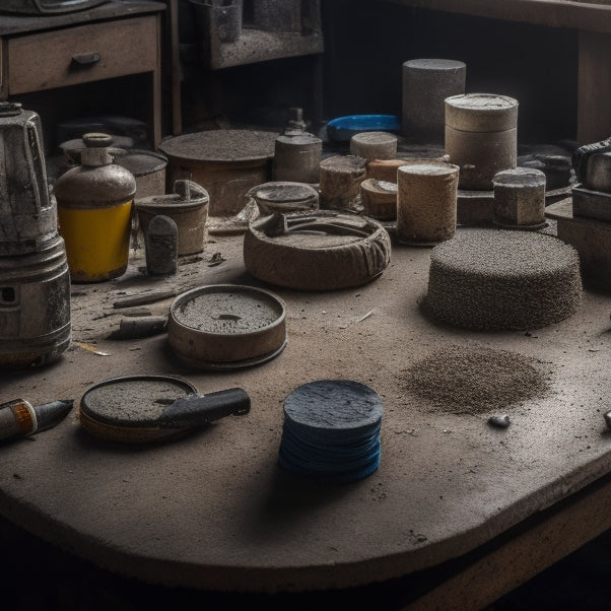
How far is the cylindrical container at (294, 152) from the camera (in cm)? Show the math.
Edges: (298, 128), (298, 182)
Physical span ≈ 15.6 cm
Apparent span = 182 − 128 = 54 px
Focal length ≈ 1200 px
Depth = focal length × physical span ÷ apparent span = 1200 × 15.6 ÷ 54 = 346.7 cm
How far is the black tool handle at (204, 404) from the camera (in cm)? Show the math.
Edges: (158, 417), (251, 401)
Physical span ≈ 16.2 cm
Apparent span = √((251 − 158)² + (417 − 401)²) = 94 px
Depth = focal length × physical span ÷ apparent span = 1200 × 16.2 ÷ 94 = 206.8 cm
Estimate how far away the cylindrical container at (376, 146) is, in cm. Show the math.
Edges: (349, 146), (397, 146)
Physical span ≈ 13.8 cm
Apparent span = 397 − 349 = 48 px
Depth = focal length × physical span ÷ apparent span = 1200 × 13.8 ÷ 48 = 345.0 cm
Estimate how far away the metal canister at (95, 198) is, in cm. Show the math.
Edges: (87, 133), (107, 281)
Physical span ≈ 33.5 cm
Apparent span = √((107 − 87)² + (281 − 133)²) = 149 px
Depth = focal length × physical span ÷ apparent span = 1200 × 33.5 ÷ 149 = 269.8 cm
